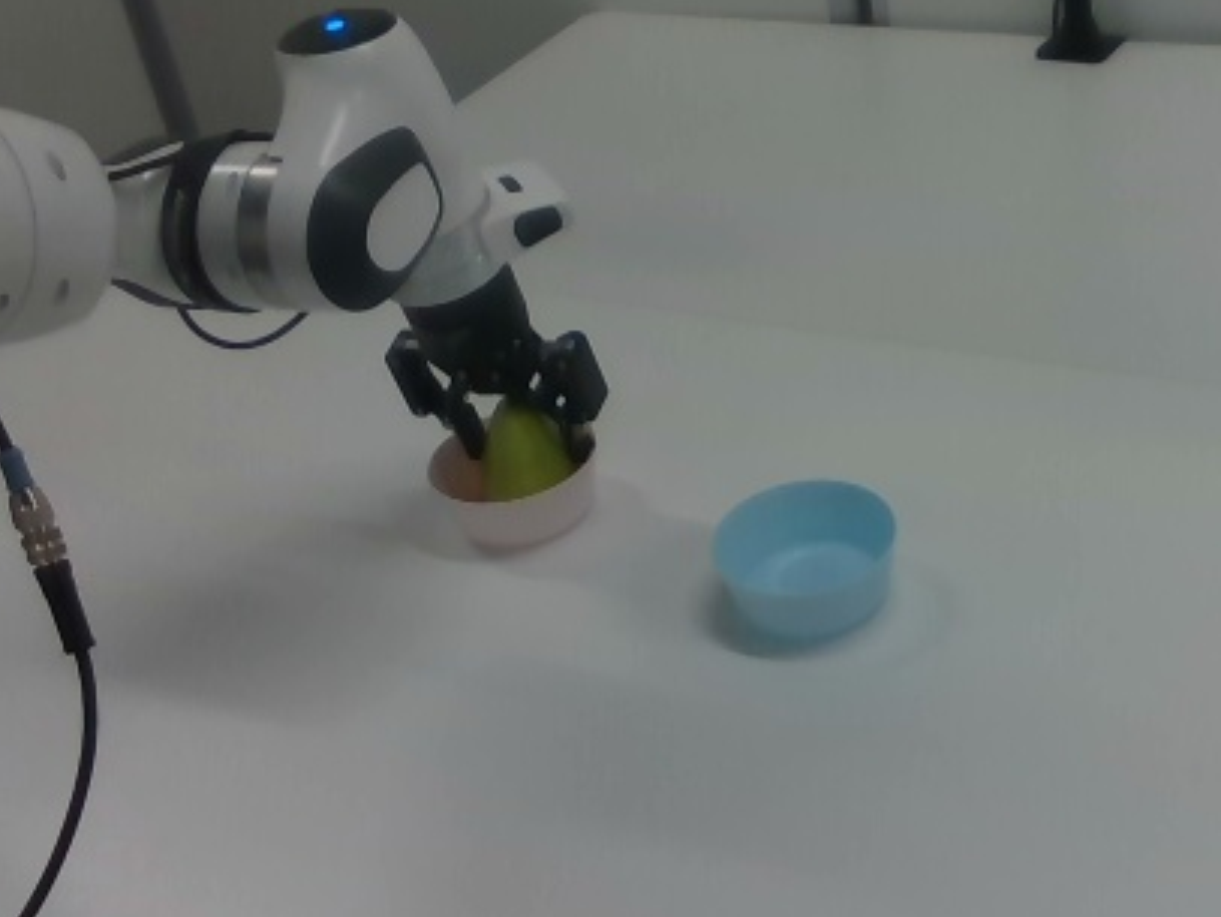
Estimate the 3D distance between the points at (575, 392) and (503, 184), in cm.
14.6
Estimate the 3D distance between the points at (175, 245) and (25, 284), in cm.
24.2
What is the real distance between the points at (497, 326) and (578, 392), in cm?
7.3
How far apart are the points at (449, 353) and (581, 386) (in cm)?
9.0
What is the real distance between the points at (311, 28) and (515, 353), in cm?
25.1
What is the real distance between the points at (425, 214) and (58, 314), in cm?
27.0
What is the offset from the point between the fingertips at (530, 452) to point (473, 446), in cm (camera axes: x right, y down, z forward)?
-4.0, -0.4, 0.0
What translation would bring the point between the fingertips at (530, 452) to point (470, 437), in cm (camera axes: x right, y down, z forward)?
-4.2, -1.1, -0.4
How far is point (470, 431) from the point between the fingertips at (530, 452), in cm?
4.5
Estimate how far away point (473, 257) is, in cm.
113.4
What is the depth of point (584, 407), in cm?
122.2
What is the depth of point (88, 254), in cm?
82.1
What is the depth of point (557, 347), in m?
1.202
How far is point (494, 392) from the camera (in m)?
1.237
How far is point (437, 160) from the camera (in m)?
1.089
